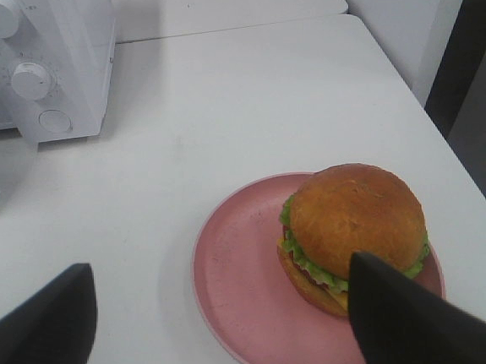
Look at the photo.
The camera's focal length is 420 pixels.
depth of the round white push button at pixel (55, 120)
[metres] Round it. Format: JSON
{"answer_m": 0.51}
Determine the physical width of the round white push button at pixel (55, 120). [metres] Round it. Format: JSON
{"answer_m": 0.04}
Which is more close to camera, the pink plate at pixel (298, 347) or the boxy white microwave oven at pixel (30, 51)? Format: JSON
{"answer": "pink plate"}
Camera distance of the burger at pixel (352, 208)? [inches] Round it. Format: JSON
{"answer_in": 13}
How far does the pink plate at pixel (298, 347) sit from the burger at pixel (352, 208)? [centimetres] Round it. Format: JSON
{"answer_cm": 12}
